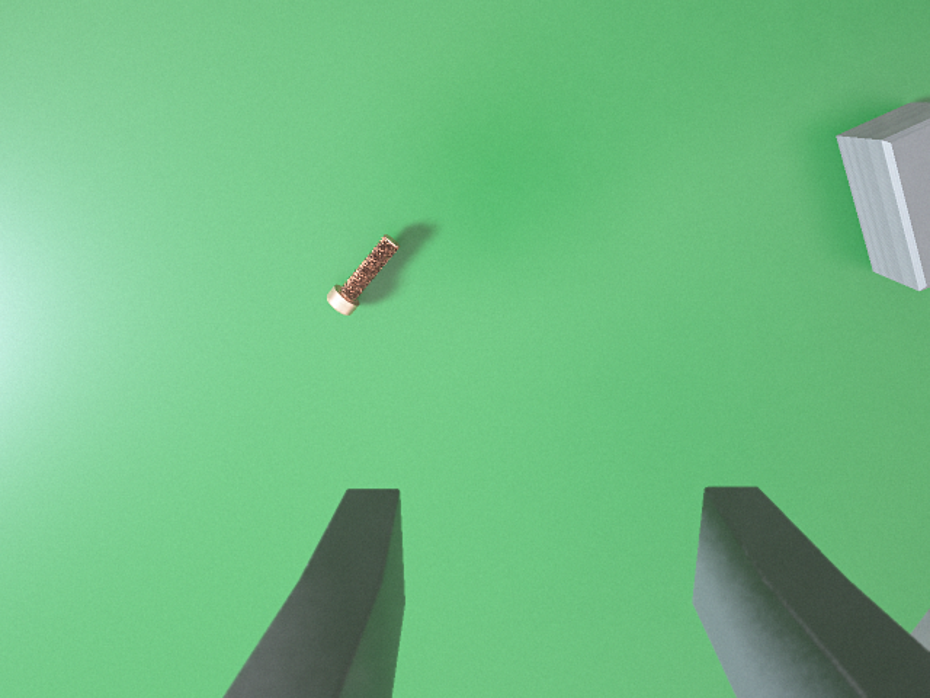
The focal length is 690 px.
Input: Relative to the fingertips, is the block or the bolt nearer?
Output: bolt
Input: What distance lies between pixel (193, 73) and the tips of the gripper? Give it in cm. Digits only.
Output: 16
Input: Does pixel (749, 226) lie left or right of the jaws?
Output: right
Input: Under 31 centimeters from my fingertips to pixel (641, 612)? Yes or no?
Output: yes
